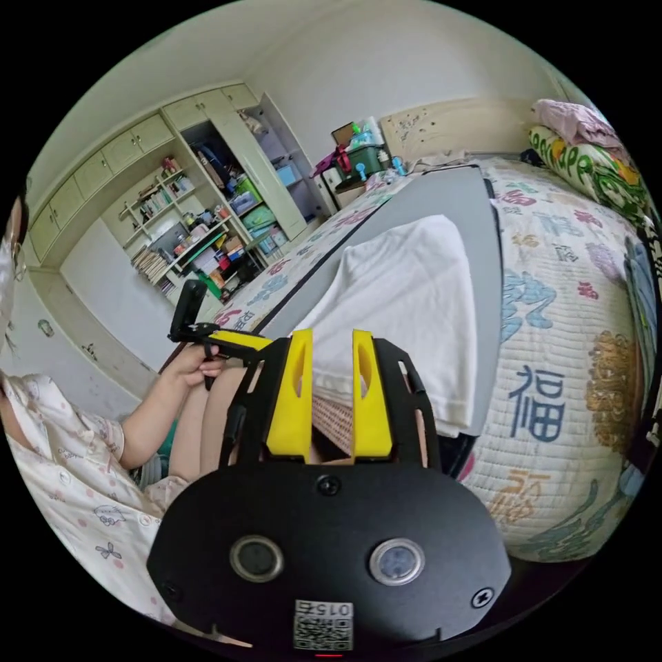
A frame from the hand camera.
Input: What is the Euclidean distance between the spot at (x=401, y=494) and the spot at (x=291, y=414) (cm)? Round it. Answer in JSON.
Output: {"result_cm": 5}
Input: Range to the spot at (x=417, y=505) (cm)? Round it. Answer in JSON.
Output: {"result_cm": 4}
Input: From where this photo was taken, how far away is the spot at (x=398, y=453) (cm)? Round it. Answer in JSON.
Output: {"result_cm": 6}
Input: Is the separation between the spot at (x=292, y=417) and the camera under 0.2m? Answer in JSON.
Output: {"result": true}
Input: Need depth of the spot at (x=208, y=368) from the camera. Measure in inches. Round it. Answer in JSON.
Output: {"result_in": 11}
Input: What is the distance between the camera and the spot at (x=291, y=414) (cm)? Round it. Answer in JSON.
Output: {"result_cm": 7}
